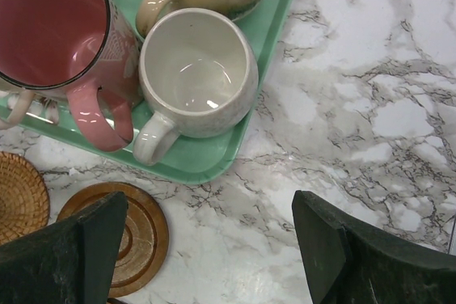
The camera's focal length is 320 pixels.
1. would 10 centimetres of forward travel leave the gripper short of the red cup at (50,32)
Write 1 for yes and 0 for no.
1
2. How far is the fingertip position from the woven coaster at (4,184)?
26.3 centimetres
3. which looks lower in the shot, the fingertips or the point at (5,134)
The fingertips
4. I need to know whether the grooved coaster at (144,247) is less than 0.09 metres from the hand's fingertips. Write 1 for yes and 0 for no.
0
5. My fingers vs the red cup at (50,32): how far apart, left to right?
Left 12.9 centimetres
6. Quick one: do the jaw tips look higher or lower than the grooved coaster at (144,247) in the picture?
Higher
